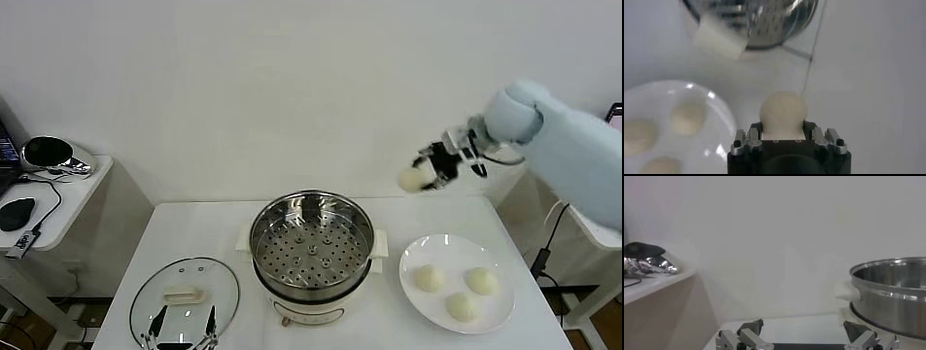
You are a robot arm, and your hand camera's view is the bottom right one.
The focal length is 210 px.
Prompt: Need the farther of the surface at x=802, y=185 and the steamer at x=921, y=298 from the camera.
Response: The surface at x=802, y=185

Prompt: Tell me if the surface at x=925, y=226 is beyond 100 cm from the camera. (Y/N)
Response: N

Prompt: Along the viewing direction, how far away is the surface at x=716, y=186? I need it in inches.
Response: 29 in

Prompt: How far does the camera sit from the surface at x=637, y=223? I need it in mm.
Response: 794 mm

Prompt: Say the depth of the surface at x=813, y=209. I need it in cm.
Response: 69 cm

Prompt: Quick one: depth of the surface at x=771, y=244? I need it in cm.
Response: 73 cm

